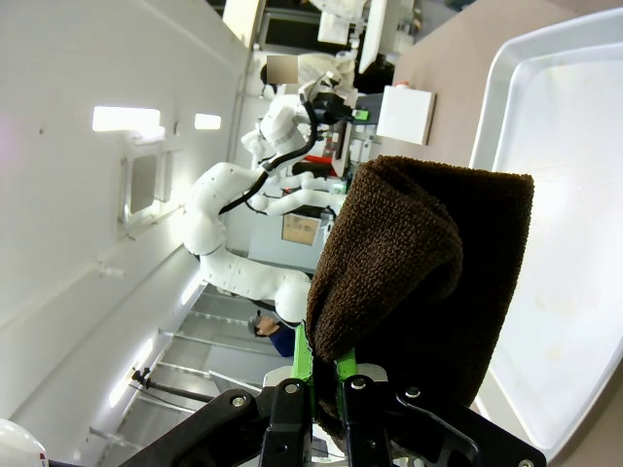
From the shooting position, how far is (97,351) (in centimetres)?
243.3

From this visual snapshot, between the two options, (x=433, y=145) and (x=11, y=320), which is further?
(x=11, y=320)

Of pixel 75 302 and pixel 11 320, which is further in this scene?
pixel 75 302

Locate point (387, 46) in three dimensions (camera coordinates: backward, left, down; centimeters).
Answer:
(-169.7, -41.5, -105.0)

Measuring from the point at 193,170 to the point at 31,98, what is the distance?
283.3 cm

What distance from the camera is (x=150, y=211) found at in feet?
10.538

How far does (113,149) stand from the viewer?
93.96 inches

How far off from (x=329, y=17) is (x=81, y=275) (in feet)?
15.298

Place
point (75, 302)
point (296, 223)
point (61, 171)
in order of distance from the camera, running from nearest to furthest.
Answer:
point (61, 171)
point (75, 302)
point (296, 223)

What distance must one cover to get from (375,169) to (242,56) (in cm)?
599.2

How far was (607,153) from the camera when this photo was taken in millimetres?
197

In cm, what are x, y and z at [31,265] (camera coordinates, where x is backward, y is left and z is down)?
(-162.1, 163.6, 14.5)

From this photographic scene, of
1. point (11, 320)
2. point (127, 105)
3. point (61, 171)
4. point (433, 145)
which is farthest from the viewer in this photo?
point (127, 105)

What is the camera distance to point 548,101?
27.8 cm

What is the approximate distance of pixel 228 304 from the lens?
5.090m

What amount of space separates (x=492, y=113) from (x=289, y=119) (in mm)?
727

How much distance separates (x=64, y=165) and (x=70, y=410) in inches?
69.23

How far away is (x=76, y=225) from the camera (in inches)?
81.21

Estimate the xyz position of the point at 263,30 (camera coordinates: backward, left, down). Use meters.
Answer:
(-5.532, 0.851, -3.728)

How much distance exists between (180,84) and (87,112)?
5.169 feet

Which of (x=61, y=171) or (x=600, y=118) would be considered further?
(x=61, y=171)

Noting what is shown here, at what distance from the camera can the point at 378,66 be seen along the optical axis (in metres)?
2.007

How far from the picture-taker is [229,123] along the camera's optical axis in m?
5.251
